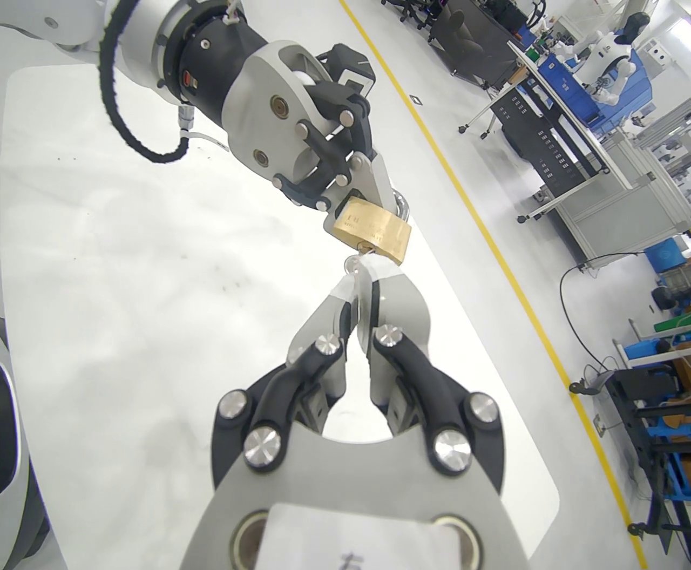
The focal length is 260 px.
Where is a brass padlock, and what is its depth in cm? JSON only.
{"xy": [372, 230], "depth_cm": 17.5}
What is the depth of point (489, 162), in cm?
263.0
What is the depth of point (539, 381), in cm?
150.7
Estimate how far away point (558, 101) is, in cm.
187.8
